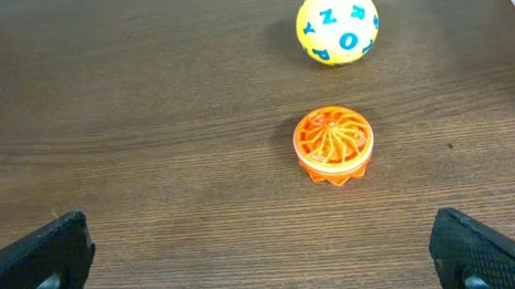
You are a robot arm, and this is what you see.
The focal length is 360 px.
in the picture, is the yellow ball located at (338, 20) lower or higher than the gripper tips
higher
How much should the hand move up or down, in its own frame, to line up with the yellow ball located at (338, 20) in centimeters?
up: 1.0
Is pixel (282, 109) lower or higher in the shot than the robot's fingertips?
higher
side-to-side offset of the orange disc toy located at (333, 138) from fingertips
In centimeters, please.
right: 4.4
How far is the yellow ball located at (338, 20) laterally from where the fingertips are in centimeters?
right: 5.4
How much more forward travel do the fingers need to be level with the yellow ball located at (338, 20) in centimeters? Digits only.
19.5
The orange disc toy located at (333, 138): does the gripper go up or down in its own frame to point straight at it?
down
